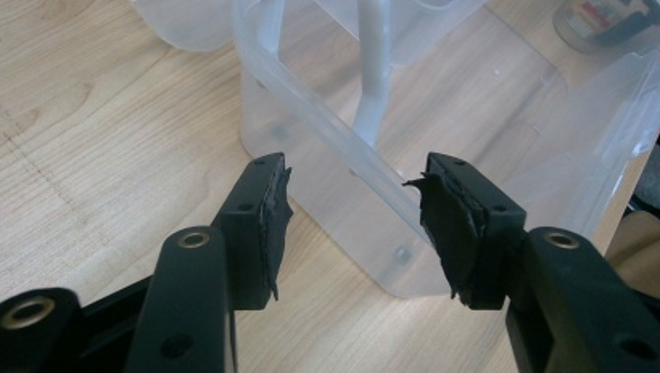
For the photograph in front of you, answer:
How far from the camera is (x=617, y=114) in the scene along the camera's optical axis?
219 millimetres

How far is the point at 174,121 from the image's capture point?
23.3 cm

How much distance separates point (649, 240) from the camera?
13.70 inches

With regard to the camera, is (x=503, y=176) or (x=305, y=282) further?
(x=503, y=176)

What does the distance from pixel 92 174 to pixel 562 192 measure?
0.879 feet

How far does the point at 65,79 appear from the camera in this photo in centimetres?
22.4

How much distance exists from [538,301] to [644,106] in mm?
210

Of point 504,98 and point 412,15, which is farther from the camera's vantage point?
point 504,98

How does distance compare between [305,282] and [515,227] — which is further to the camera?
[305,282]

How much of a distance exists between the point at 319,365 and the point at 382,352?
4.0 centimetres

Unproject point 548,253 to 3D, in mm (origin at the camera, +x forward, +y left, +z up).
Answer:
(68, -43, -13)

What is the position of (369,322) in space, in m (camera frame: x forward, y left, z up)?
(0.217, -0.025, -0.085)

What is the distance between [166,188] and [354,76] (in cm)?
16.8

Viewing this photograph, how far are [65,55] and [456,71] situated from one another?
305 mm

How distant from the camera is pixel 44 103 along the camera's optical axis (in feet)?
0.71

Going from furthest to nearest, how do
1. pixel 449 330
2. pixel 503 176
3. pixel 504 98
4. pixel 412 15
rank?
pixel 504 98, pixel 503 176, pixel 449 330, pixel 412 15

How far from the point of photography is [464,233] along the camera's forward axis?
8.6 centimetres

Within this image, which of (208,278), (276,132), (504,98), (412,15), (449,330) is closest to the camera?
(208,278)

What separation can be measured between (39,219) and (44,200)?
0.037 feet

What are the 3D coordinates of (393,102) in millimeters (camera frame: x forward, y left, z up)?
(286, -52, 69)

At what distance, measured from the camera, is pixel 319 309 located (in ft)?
0.70

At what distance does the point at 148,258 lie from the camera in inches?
7.81

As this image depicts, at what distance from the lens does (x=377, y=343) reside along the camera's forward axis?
213mm
